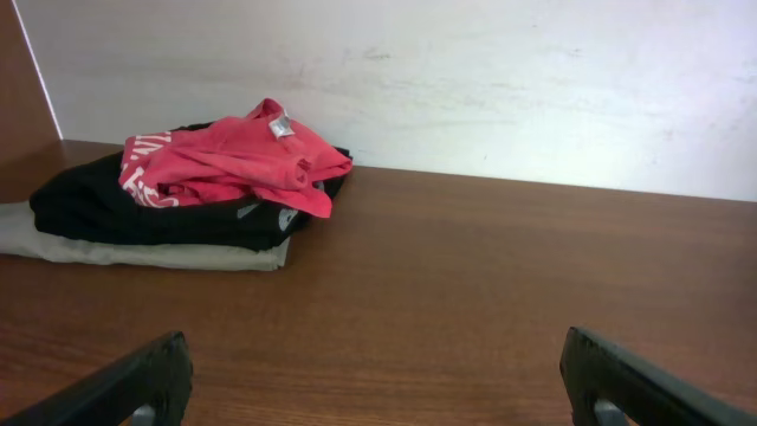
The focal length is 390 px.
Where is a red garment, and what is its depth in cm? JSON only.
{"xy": [219, 163], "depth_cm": 39.9}
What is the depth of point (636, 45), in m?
0.524
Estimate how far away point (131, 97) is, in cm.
60.5
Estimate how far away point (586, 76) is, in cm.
54.8
